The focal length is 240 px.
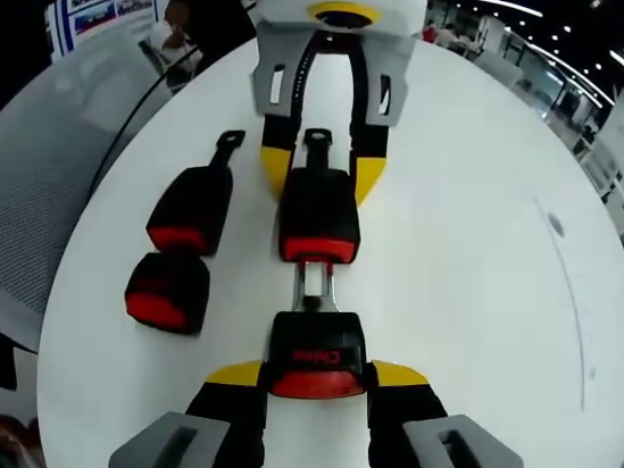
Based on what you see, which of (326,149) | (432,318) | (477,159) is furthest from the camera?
(477,159)

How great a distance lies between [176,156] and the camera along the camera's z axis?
0.756 ft

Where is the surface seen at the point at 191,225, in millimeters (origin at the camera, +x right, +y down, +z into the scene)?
(-77, -6, 142)

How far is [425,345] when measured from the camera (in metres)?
0.136

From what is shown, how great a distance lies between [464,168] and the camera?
247 mm

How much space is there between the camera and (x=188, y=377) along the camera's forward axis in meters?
0.116

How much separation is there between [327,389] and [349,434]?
4.6 cm

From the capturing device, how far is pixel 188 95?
329mm

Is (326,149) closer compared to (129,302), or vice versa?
(129,302)

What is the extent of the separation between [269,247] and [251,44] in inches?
28.98

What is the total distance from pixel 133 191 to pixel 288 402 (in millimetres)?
242

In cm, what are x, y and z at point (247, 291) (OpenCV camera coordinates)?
(-4.3, 3.8, 15.3)

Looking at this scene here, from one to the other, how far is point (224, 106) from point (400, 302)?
0.330 metres

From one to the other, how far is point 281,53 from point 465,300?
0.214 meters

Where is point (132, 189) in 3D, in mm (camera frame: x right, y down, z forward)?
(-191, -51, 202)

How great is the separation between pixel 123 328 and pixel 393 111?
9.72 inches

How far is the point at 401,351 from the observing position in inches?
5.29

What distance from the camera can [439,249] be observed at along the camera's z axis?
179 millimetres

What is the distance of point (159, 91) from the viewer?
31.2 cm

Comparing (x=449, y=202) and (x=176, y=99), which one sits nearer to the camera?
(x=449, y=202)

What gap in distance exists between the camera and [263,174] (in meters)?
0.215

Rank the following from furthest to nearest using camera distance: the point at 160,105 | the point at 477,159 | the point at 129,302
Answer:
the point at 160,105 > the point at 477,159 > the point at 129,302
